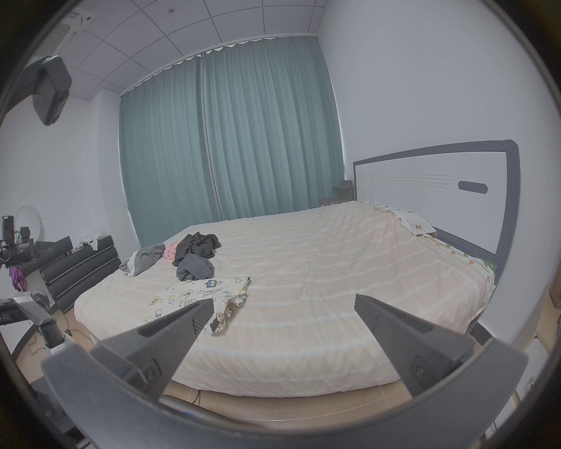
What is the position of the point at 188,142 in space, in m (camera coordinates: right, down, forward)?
(-1.179, -1.054, 1.618)

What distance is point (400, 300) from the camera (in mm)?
311

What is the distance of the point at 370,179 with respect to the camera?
1220 millimetres

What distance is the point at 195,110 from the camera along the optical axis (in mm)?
1506

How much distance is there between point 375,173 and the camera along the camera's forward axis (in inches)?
44.42

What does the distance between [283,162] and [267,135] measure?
1.270 feet

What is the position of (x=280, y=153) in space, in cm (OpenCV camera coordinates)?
(0.9, -86.8, 173.7)

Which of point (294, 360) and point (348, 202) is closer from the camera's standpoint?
point (294, 360)

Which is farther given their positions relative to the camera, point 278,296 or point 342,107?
point 342,107

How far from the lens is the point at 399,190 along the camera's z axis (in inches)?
33.99

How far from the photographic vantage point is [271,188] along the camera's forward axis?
1.861m

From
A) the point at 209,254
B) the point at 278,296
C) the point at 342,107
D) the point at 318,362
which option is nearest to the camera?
the point at 318,362

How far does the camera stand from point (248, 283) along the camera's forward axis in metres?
0.510

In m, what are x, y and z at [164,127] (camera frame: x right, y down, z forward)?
(-1.592, -1.339, 1.524)

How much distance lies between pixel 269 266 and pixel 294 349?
359 mm

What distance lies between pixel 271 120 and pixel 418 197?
67.25 inches

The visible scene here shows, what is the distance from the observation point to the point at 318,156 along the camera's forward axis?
1.777 meters

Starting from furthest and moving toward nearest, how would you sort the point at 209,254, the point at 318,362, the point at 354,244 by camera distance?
the point at 209,254 → the point at 354,244 → the point at 318,362

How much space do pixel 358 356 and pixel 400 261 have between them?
38.4 centimetres

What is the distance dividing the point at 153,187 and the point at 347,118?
2.674m

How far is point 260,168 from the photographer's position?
178.5 cm

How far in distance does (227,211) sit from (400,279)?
6.224 feet
